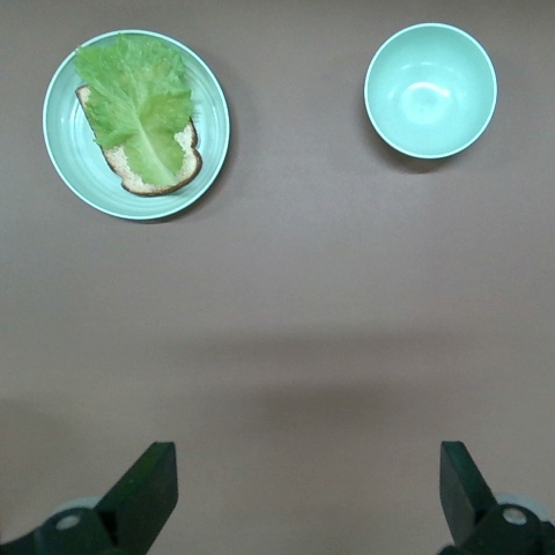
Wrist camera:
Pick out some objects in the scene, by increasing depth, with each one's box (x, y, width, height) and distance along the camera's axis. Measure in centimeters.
1. green lettuce leaf: [75, 35, 118, 150]; 46.7 cm
2. bread slice: [76, 86, 126, 111]; 48.5 cm
3. turquoise plate: [43, 30, 187, 190]; 49.1 cm
4. turquoise bowl: [364, 23, 133, 135]; 49.6 cm

